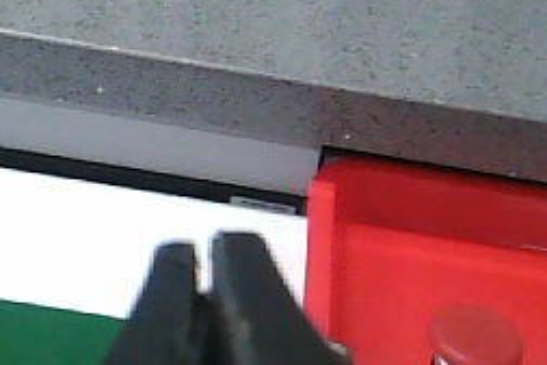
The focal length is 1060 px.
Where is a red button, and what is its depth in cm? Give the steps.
Location: (474, 340)
Edge pixels: (433, 346), (522, 346)
Apparent span = 522 − 433 = 89 px
True span ≈ 3.7 cm
Depth = focal length × true span ÷ apparent span = 1060 × 3.7 ÷ 89 = 44.1 cm
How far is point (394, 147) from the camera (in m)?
0.584
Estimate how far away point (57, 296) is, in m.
0.540
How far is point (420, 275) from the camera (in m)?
0.585
